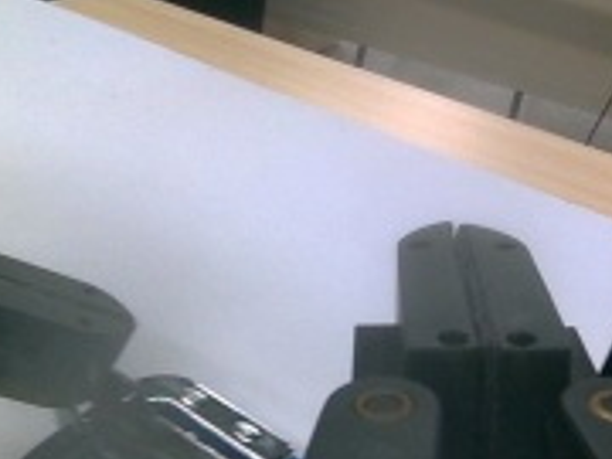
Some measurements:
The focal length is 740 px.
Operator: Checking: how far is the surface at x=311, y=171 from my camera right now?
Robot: Maybe 31.6 centimetres.
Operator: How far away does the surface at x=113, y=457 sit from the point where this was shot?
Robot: Looks like 17.1 centimetres.
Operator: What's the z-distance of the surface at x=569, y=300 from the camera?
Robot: About 25.0 centimetres from the camera.
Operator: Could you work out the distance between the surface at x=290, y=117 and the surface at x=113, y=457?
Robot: approx 21.5 centimetres
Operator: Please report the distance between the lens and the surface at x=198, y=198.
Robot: It's about 29.5 centimetres away.
